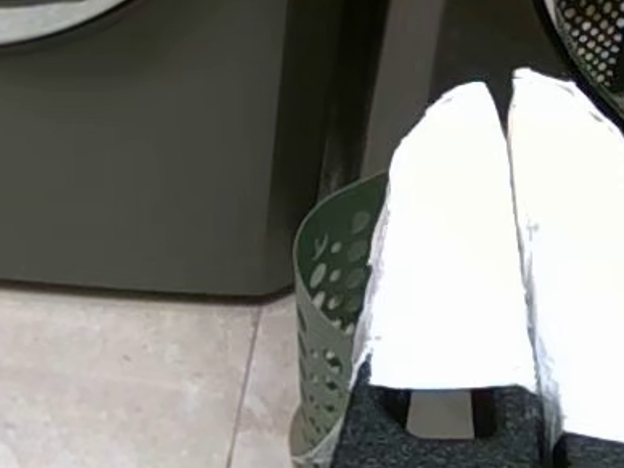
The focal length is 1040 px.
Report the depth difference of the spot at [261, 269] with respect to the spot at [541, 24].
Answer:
Around 28 cm, I think.
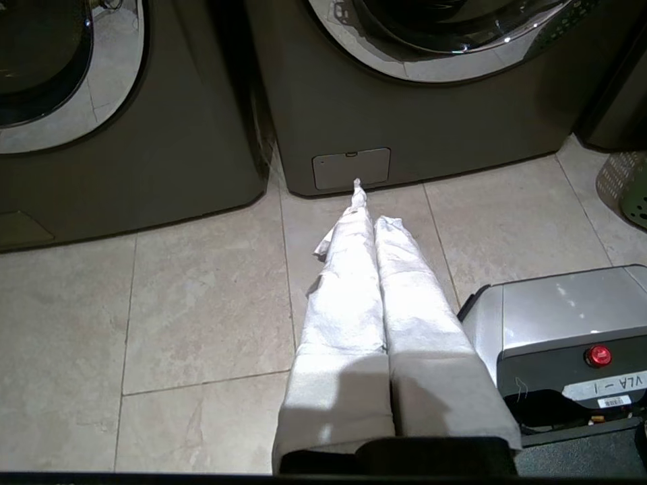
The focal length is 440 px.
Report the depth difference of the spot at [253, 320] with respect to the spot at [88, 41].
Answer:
Around 29 cm, I think.
